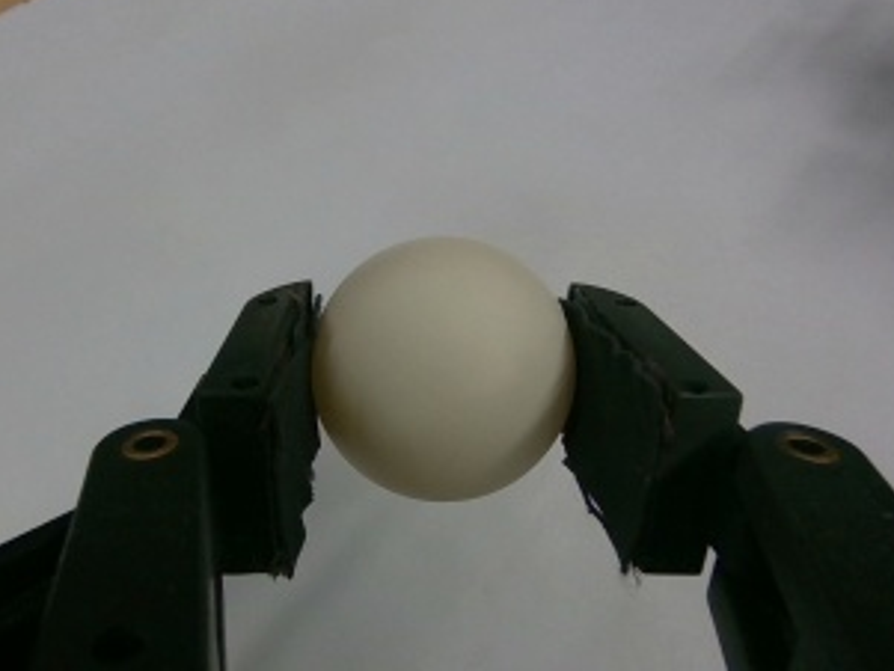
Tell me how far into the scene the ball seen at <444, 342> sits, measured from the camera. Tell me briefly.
From the lens, the ball seen at <444, 342> is about 8 centimeters away.
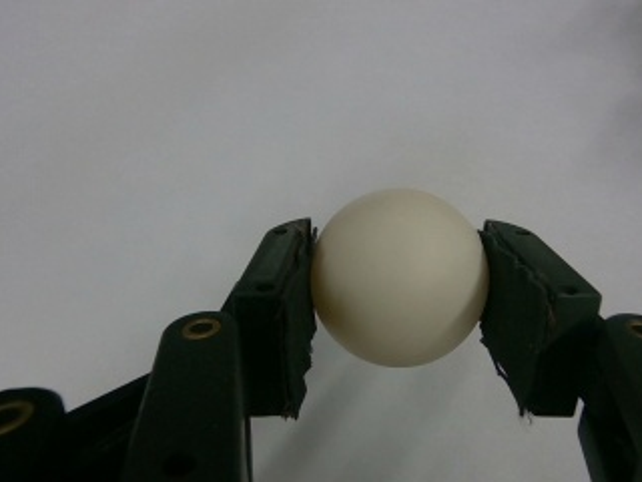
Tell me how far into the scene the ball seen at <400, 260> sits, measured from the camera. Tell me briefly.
From the lens, the ball seen at <400, 260> is about 8 centimeters away.
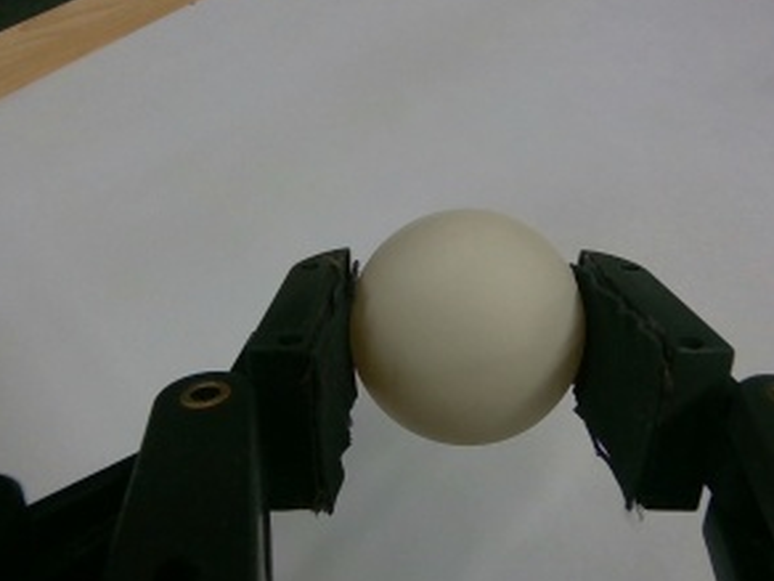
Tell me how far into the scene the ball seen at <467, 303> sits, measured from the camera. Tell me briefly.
From the lens, the ball seen at <467, 303> is about 8 centimeters away.
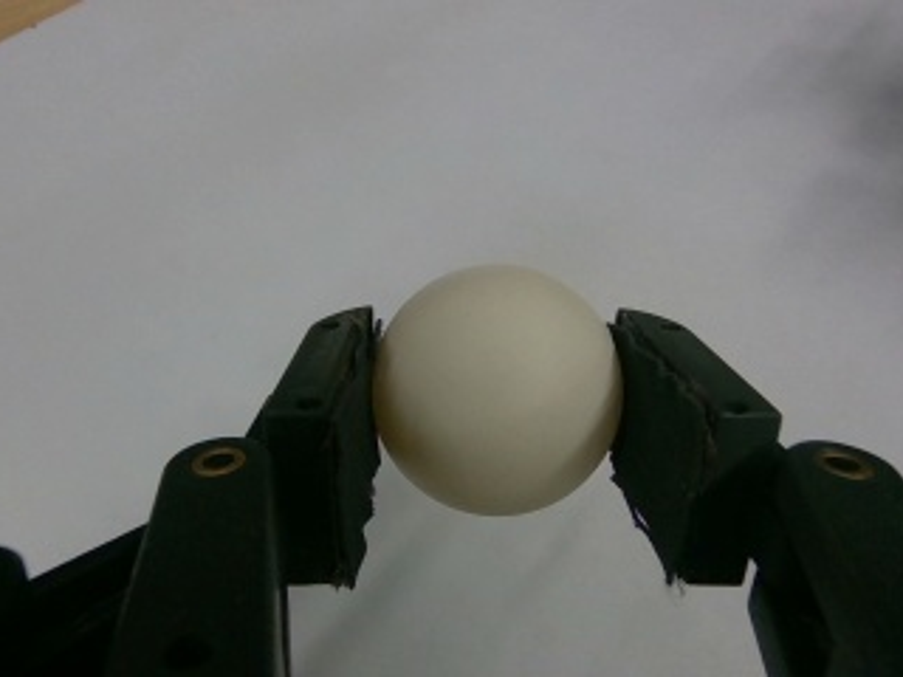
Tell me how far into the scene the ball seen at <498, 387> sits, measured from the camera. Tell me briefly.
From the lens, the ball seen at <498, 387> is about 7 centimeters away.
